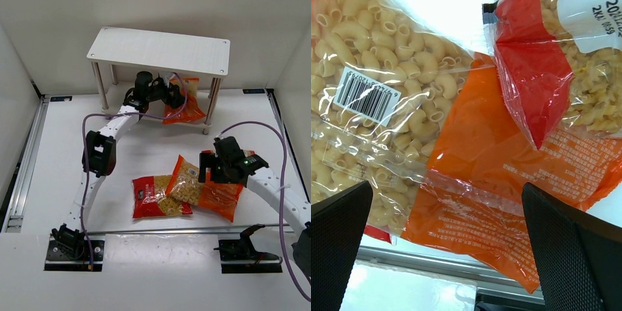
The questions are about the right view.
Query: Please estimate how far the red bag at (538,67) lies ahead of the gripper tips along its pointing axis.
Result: 5.1 cm.
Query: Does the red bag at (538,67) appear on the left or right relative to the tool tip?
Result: Right.
